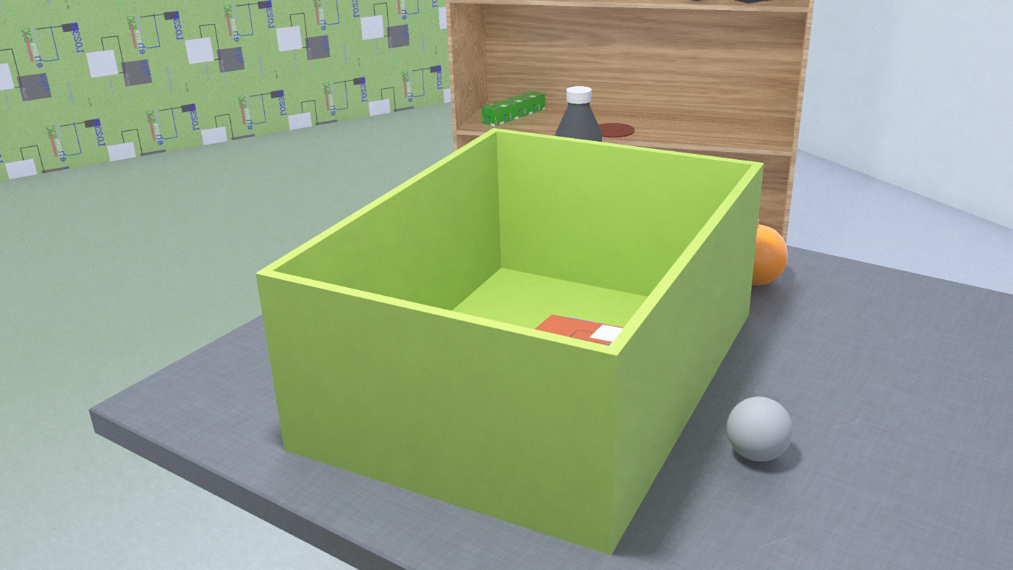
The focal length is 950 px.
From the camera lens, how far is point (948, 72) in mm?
3285

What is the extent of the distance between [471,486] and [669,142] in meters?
1.57

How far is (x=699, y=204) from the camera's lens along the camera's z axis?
0.97 m

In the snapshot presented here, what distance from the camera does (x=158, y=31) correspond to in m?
3.99

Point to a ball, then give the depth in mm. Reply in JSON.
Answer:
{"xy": [760, 429], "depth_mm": 757}

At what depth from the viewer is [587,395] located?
0.64m

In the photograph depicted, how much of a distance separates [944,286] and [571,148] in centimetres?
44.4

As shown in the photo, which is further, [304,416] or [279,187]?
[279,187]

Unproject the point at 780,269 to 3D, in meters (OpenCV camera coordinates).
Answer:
(0.300, -0.017, 1.043)

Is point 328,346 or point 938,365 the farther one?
point 938,365

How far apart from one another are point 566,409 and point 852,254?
2654 millimetres

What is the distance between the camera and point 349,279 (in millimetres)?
842

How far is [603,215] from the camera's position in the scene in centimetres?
102.9

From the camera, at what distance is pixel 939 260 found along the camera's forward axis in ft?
9.89

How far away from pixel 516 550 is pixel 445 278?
37.1 centimetres

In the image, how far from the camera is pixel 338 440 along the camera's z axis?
780mm

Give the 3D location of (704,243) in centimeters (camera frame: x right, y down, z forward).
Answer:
(16.1, -3.4, 77.4)

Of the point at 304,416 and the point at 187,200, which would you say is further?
the point at 187,200
